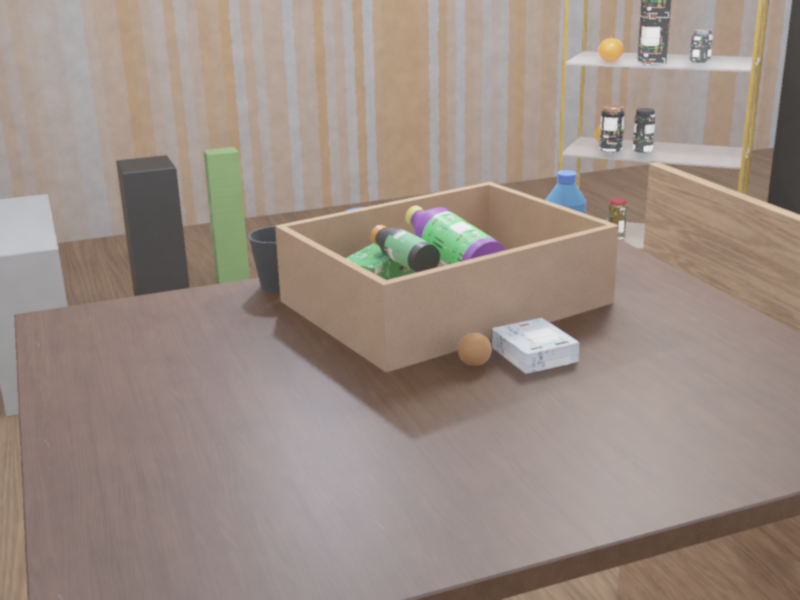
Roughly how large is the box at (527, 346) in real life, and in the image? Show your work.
Physical span ≈ 9.3 cm
Opposite edges: (500, 353), (570, 337)
Apparent span = √((570 − 500)² + (353 − 337)²) = 72 px
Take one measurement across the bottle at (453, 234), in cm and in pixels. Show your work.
Physical span ≈ 6.0 cm
Opposite edges: (440, 257), (462, 220)
Apparent span = √((462 − 440)² + (257 − 220)²) = 43 px
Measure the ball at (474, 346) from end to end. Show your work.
Physical span ≈ 4.1 cm
Opposite edges: (474, 333), (474, 365)
Apparent span = 365 − 333 = 32 px
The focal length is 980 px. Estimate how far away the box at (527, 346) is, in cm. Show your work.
Distance from the camera = focal length × physical span / apparent span = 980 × 9.3 / 72 = 126.6 cm
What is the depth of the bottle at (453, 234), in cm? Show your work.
Distance from the camera = focal length × physical span / apparent span = 980 × 6.0 / 43 = 136.7 cm
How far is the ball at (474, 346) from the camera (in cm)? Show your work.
Distance from the camera = focal length × physical span / apparent span = 980 × 4.1 / 32 = 125.6 cm
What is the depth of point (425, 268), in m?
1.355
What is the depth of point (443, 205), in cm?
158.7
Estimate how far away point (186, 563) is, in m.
0.894
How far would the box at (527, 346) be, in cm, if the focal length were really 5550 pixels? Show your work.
Distance from the camera = focal length × physical span / apparent span = 5550 × 9.3 / 72 = 716.9 cm
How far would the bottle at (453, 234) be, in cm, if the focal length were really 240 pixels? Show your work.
Distance from the camera = focal length × physical span / apparent span = 240 × 6.0 / 43 = 33.5 cm
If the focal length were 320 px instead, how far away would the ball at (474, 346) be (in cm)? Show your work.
Distance from the camera = focal length × physical span / apparent span = 320 × 4.1 / 32 = 41.0 cm
